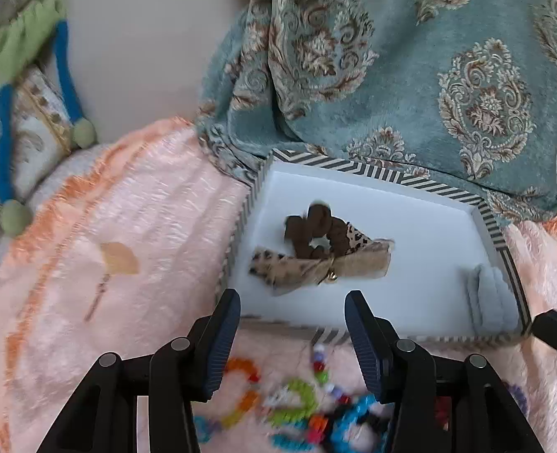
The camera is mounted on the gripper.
What is the depth value of pixel (x=295, y=286) in mm? Leave out the unit.
=> 231
is pixel (x=357, y=325) behind pixel (x=310, y=141) depth-wise
=> no
So how far away from us is pixel (x=180, y=126) in this picture in mm? Leave out the unit.
=> 438
Length of the straight line joining pixel (x=310, y=141) and pixel (x=357, y=325) in mm? Leave out the unit.
=> 331
